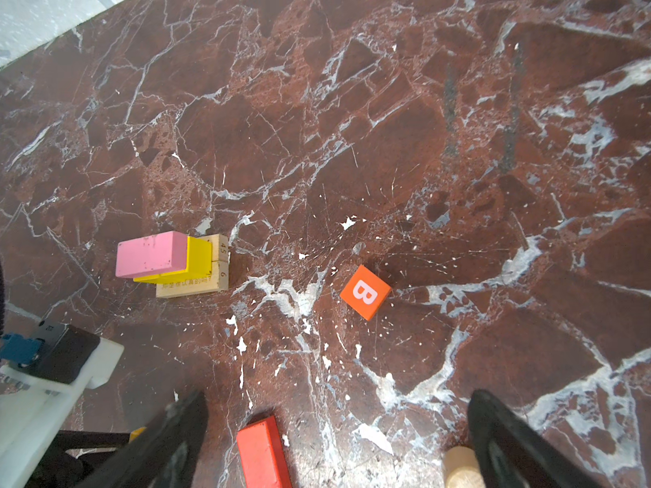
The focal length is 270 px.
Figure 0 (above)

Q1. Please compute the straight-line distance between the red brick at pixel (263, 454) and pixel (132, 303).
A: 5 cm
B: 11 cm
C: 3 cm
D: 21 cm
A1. D

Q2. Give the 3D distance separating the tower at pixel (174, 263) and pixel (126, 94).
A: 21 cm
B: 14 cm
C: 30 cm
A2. C

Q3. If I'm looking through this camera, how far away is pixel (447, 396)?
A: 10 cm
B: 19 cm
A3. B

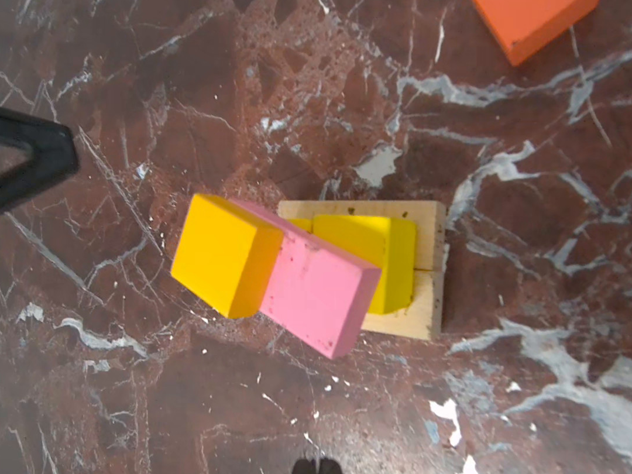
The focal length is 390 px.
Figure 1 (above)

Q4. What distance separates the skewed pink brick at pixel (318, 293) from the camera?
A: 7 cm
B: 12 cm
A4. B

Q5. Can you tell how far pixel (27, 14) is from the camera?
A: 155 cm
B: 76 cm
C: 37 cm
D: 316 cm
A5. C

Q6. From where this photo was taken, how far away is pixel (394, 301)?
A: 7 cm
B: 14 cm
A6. B

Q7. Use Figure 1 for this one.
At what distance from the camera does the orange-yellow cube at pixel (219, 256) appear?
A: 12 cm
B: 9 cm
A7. A

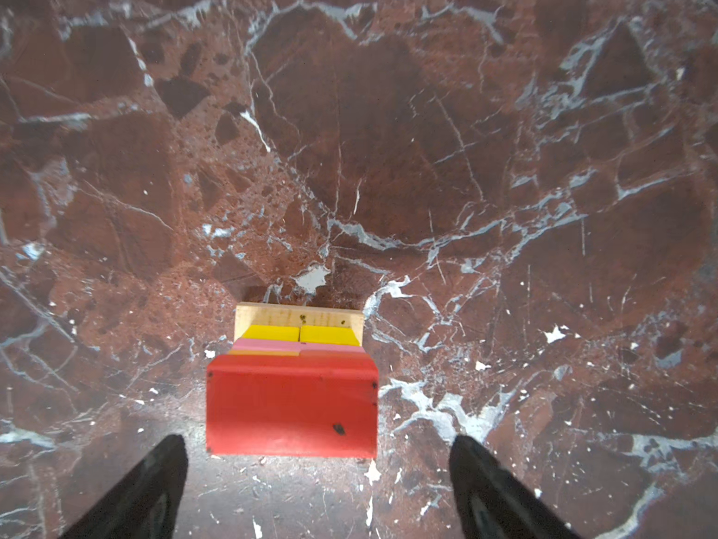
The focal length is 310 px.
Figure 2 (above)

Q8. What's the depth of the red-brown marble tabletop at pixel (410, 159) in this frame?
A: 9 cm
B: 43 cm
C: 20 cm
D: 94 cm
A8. C

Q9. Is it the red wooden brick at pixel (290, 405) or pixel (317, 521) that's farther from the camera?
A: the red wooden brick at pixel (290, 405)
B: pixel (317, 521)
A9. B

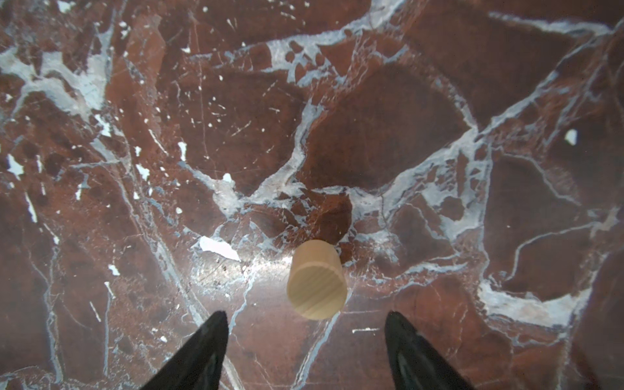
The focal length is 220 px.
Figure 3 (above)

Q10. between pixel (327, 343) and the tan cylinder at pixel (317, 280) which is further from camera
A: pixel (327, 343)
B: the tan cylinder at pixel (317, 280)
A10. A

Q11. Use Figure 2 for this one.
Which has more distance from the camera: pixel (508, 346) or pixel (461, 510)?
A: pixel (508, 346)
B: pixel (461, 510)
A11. A

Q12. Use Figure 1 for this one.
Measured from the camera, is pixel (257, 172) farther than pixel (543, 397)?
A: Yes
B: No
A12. A

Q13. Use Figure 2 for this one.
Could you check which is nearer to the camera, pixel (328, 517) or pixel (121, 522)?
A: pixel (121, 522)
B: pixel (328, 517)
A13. A

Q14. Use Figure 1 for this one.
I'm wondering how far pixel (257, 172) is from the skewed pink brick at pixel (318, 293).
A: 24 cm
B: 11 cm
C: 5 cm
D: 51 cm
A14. B

